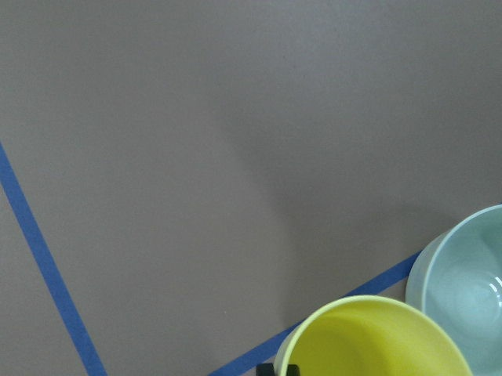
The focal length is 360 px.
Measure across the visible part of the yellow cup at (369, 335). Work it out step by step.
Actual size ≈ 7.6 cm
Opposite edges: (289, 335), (447, 335)
Apparent size = 447 − 289 = 158 px
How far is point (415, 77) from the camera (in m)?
0.259
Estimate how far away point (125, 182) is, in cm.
24.0
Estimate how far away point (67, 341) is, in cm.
22.2
